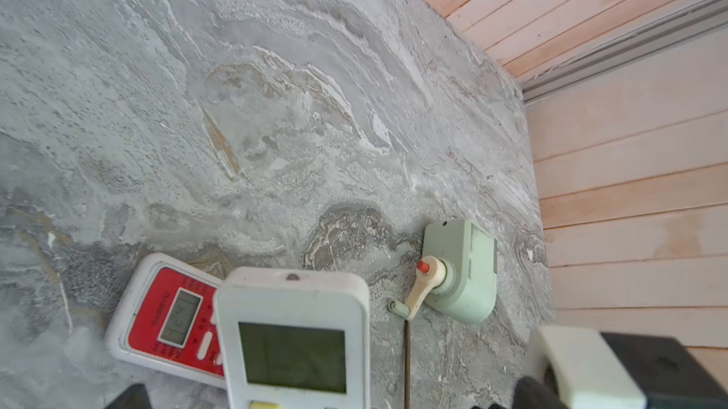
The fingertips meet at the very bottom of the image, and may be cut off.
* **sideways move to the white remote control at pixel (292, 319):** 11 mm to the left
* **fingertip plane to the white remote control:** 29 mm
